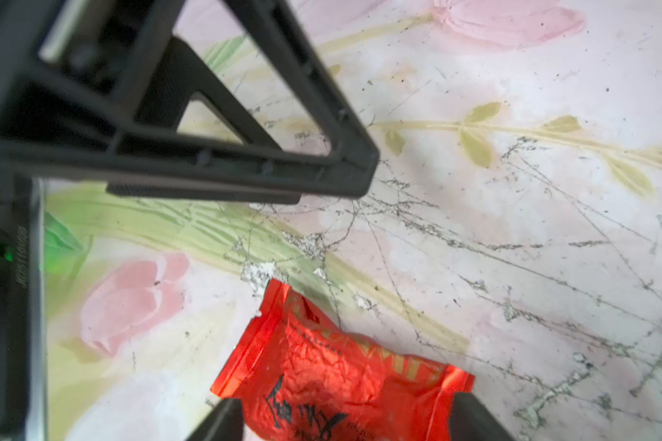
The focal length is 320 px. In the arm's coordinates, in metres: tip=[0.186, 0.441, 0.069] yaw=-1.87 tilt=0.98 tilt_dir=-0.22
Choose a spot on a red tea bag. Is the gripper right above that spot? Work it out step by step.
Red tea bag: at (335, 369)
Spot straight below the gripper: (352, 414)
Error right in the picture ≈ -0.006 m
Error up in the picture ≈ 0.013 m
Picture right, in the arm's axes = (cos(yaw), sin(yaw)) = (cos(-1.87), sin(-1.87)) = (-0.295, -0.956)
Picture up, in the arm's axes = (-sin(yaw), cos(yaw)) = (0.956, -0.295)
Move = error right · picture right + error up · picture up = -0.006 · (-0.295, -0.956) + 0.013 · (0.956, -0.295) = (0.014, 0.002) m
Goal = tip + move = (0.186, 0.441) + (0.014, 0.002) = (0.200, 0.443) m
Distance to move = √(0.014² + 0.002²) = 0.014 m
Lined up (within 0.02 m)? 0.014 < 0.02, so yes
